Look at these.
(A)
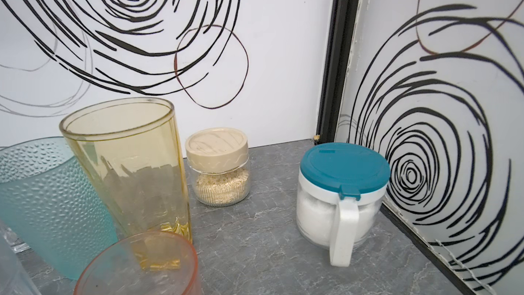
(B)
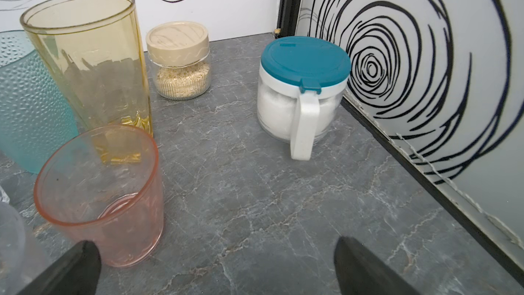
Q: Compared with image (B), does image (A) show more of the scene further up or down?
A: up
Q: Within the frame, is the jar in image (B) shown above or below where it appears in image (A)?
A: above
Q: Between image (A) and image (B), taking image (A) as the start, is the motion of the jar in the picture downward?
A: no
